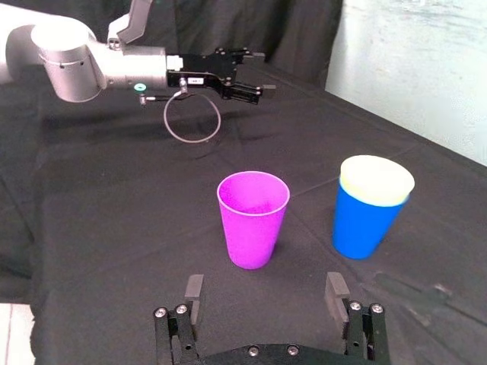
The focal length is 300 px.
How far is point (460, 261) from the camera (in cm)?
31.3
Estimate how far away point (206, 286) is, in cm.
28.0
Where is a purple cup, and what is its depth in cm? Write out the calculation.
Position in the image: (253, 197)
Edge pixels: (232, 262), (259, 172)
Apparent span = sqrt((259 - 232)**2 + (262 - 172)**2) = 94 px
Physical span ~ 9.2 cm
Depth = focal length * physical span / apparent span = 300 * 9.2 / 94 = 29.4 cm
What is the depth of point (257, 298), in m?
0.271
